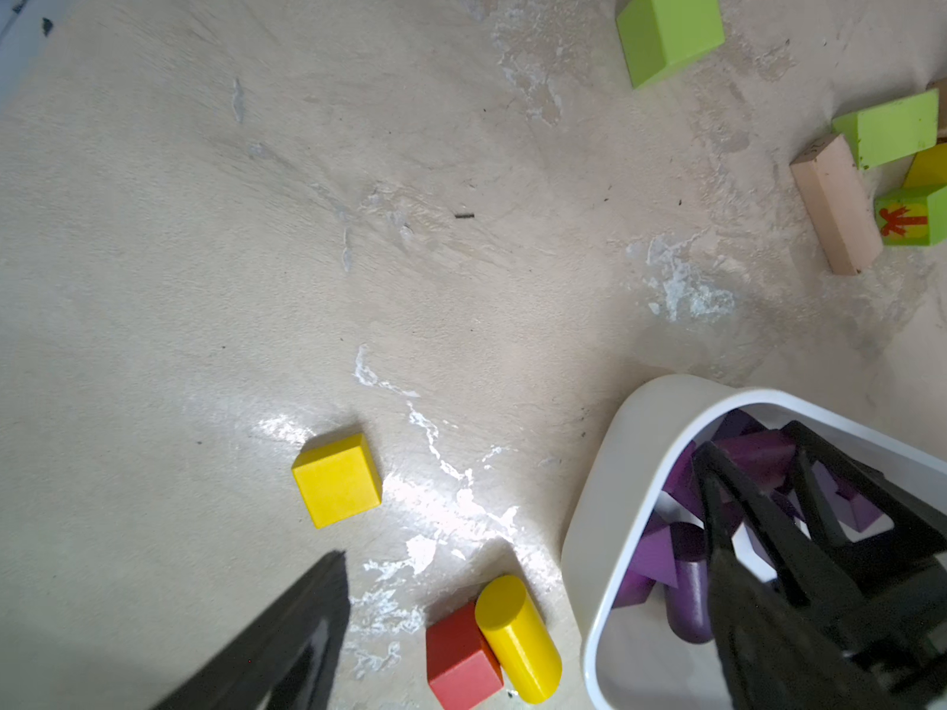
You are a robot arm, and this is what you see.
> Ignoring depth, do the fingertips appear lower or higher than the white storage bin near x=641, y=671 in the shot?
Higher
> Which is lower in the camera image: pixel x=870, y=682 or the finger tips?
Pixel x=870, y=682
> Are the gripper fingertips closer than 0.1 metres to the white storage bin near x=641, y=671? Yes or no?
No
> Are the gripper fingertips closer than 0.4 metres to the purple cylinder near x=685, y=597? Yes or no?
Yes
